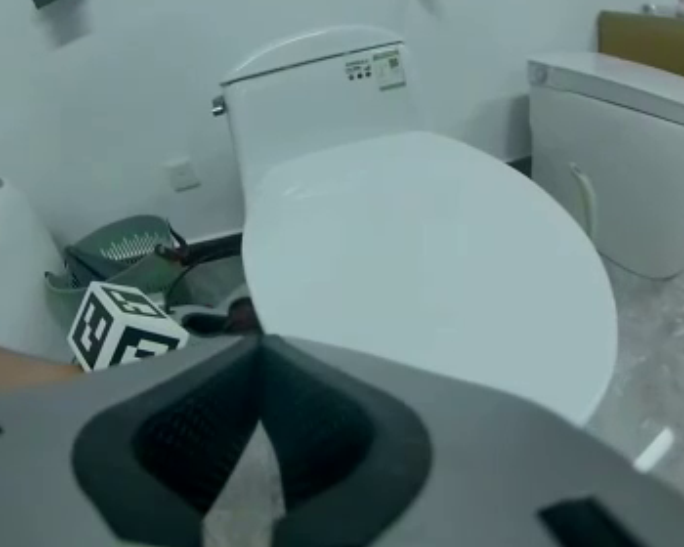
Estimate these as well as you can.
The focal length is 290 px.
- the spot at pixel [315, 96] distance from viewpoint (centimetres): 47.5
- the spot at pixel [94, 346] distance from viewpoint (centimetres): 19.7
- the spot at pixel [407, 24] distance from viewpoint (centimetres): 69.2
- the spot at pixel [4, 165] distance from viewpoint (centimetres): 54.9
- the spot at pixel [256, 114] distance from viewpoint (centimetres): 46.0
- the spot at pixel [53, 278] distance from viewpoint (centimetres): 54.7
